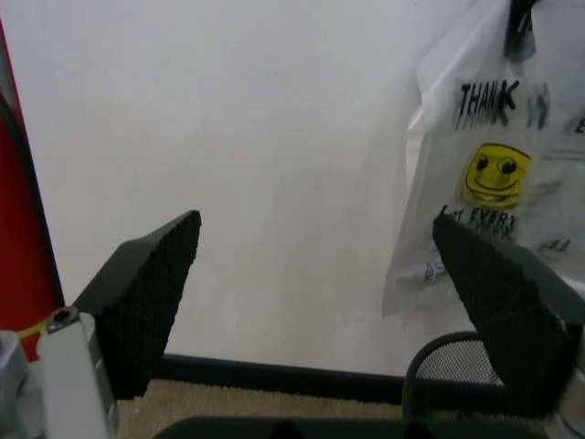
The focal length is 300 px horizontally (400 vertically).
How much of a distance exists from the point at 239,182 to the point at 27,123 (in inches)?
14.94

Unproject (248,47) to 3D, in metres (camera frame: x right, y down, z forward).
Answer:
(-0.069, -0.199, 0.460)

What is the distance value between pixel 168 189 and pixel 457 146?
0.472 m

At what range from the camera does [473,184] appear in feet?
1.539

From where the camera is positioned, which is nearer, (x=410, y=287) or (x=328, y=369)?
(x=410, y=287)

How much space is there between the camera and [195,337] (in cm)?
61.0

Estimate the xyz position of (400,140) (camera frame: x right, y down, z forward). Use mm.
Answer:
(173, -95, 480)

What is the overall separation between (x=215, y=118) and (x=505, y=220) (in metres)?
0.478

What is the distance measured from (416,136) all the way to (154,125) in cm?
41.3

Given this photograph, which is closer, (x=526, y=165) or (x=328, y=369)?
(x=526, y=165)

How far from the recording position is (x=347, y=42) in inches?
17.67

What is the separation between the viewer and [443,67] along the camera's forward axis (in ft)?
1.290

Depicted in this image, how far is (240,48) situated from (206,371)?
0.478 meters

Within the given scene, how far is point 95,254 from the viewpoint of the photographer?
0.576 m

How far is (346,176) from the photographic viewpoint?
502 millimetres

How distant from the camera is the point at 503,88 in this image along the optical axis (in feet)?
1.420

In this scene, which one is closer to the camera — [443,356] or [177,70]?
[177,70]

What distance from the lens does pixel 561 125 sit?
41.5 centimetres

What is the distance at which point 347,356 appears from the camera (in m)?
0.595

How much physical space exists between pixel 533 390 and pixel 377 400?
0.592m

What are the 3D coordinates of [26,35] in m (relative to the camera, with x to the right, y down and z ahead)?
(-0.429, -0.222, 0.478)
